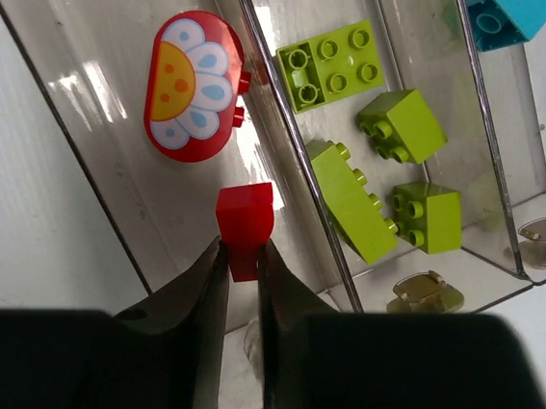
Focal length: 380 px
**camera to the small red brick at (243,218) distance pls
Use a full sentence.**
From the lens, the small red brick at (243,218) is about 5.0 in away.

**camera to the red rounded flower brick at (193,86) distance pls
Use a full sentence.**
From the lens, the red rounded flower brick at (193,86) is about 6.2 in away.

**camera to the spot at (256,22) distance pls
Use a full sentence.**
From the lens, the spot at (256,22) is about 5.2 in away.

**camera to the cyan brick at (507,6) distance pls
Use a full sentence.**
From the lens, the cyan brick at (507,6) is about 7.0 in away.

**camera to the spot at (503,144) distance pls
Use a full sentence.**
From the lens, the spot at (503,144) is about 9.1 in away.

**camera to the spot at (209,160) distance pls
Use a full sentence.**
From the lens, the spot at (209,160) is about 7.9 in away.

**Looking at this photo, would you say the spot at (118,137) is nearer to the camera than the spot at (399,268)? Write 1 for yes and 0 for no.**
1

